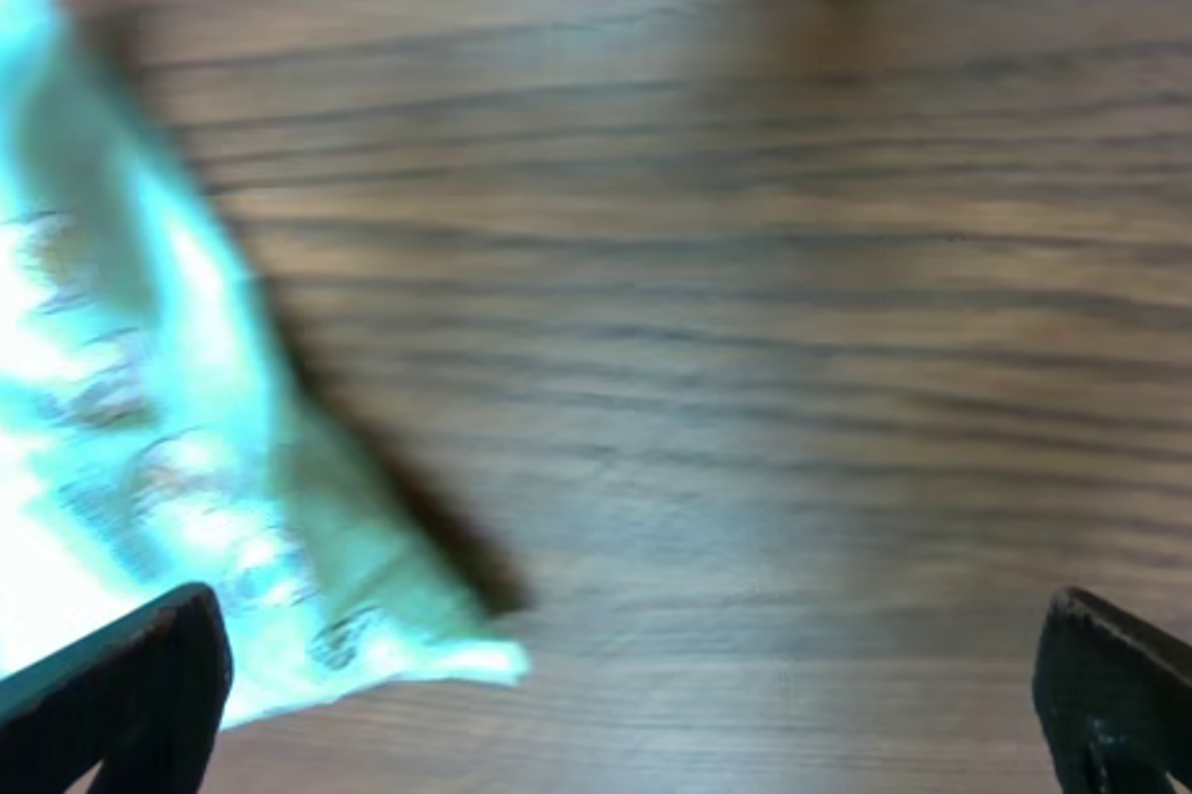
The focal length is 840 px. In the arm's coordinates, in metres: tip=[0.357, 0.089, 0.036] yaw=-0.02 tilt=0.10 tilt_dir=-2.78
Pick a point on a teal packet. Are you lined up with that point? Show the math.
Teal packet: pixel (76, 449)
Going straight down, the gripper lands at: (653, 424)
Offset right in the picture ≈ -0.081 m
Offset up in the picture ≈ 0.004 m
Picture right, in the arm's axes = (cos(yaw), sin(yaw)) = (cos(-0.02), sin(-0.02)) = (1.000, -0.020)
Picture up, in the arm's axes = (-sin(yaw), cos(yaw)) = (0.020, 1.000)
Move = offset right × picture right + offset up × picture up = -0.081 × (1.000, -0.020) + 0.004 × (0.020, 1.000) = (-0.081, 0.006) m
Target = tip + move = (0.357, 0.089) + (-0.081, 0.006) = (0.276, 0.095) m
Distance to move = √((-0.081)² + 0.006²) = 0.081 m
Lined up (within 0.02 m)? 0.081 ≥ 0.02, so no
